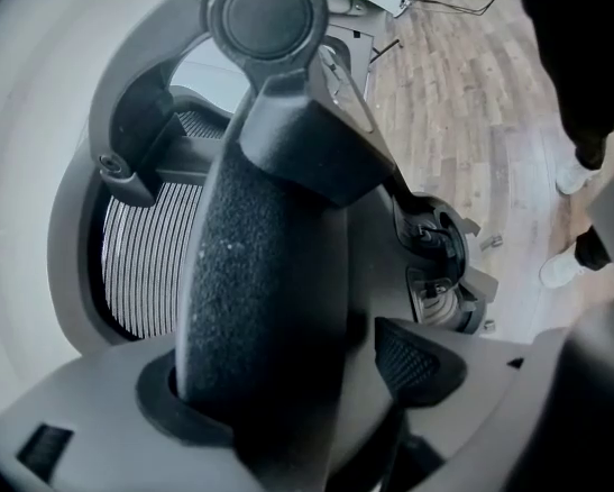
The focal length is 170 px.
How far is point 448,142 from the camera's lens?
0.724m

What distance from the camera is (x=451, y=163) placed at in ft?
2.360

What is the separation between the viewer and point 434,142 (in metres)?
0.802

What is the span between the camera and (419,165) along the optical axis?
0.909 m

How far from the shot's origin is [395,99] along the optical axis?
3.510 feet

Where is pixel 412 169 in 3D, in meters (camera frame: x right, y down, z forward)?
(0.702, -0.503, 0.952)

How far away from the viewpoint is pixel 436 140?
0.793 m

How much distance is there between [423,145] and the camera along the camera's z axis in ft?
2.866

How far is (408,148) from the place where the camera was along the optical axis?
985mm

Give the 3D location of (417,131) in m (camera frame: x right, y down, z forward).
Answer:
(0.771, -0.785, 0.912)

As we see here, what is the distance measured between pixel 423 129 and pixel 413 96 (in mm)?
380

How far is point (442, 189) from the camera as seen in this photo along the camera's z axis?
2.539 feet

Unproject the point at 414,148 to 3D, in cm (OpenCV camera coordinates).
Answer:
(73.8, -65.4, 93.6)
